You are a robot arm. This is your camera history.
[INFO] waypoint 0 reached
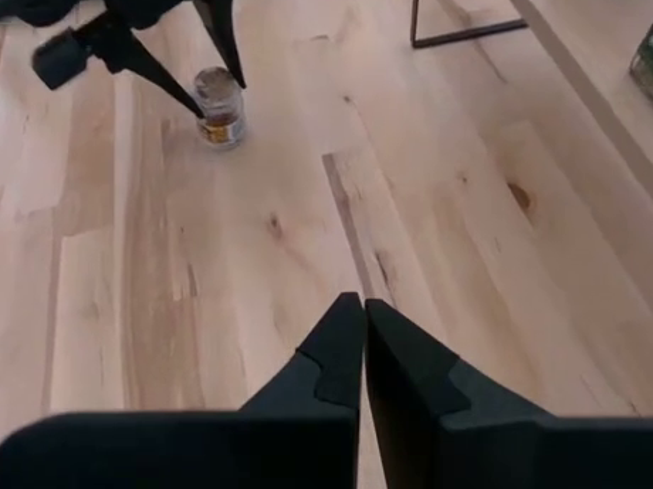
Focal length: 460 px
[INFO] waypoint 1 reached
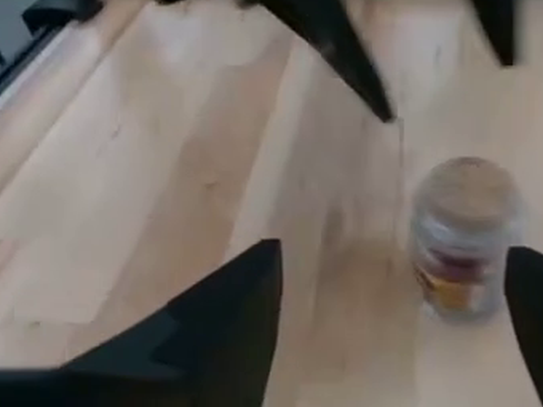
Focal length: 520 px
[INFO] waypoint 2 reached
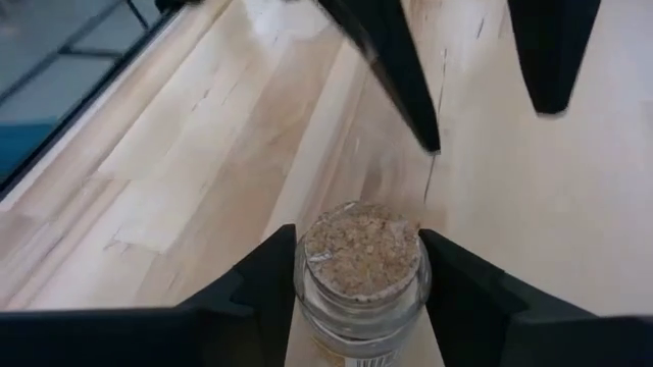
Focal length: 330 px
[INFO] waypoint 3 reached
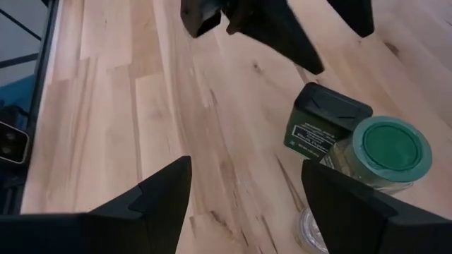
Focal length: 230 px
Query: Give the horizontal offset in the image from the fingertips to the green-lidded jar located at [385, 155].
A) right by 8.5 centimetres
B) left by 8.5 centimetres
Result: A
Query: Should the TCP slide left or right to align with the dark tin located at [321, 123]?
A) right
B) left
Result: A
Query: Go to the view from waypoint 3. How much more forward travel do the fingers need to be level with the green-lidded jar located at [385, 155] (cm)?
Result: 2.7 centimetres
